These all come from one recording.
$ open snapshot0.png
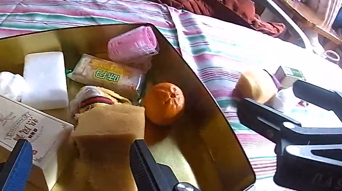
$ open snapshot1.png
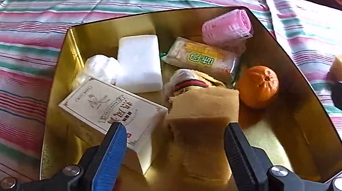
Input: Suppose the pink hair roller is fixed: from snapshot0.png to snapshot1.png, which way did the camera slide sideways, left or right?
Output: Left
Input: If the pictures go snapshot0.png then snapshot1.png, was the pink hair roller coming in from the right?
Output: No
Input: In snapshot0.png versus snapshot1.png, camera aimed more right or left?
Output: Right
